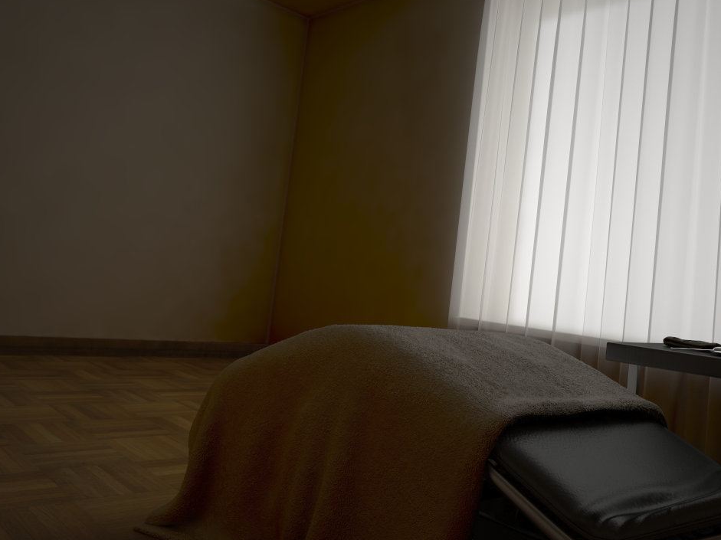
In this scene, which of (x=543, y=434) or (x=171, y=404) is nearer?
(x=543, y=434)

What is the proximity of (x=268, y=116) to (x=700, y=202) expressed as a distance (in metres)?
2.96

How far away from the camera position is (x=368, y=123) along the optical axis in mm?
4231

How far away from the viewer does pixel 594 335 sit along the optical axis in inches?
114

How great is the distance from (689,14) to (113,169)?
3.12 meters

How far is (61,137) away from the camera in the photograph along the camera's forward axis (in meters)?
3.77

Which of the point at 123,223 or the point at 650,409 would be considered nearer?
the point at 650,409

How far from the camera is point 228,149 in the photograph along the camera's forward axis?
448cm

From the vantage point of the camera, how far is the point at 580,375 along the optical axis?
1.42 m

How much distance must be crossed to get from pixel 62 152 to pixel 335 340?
3.07 metres

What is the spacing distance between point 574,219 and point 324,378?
79.6 inches

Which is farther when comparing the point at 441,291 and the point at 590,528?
the point at 441,291

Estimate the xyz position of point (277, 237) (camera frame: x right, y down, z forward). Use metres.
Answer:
(-0.59, -0.23, 4.80)

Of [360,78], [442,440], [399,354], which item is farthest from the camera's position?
[360,78]

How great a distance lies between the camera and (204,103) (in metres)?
4.34

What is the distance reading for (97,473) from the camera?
74.0 inches

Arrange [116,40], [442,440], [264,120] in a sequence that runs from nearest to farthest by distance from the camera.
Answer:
1. [442,440]
2. [116,40]
3. [264,120]

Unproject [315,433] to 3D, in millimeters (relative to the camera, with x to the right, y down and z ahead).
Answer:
(-83, 297, 1265)

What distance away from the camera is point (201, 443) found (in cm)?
154

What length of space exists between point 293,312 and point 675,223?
263cm

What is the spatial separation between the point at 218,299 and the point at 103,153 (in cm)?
120

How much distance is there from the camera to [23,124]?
3632mm

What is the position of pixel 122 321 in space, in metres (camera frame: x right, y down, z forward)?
(-1.43, 0.30, 4.09)
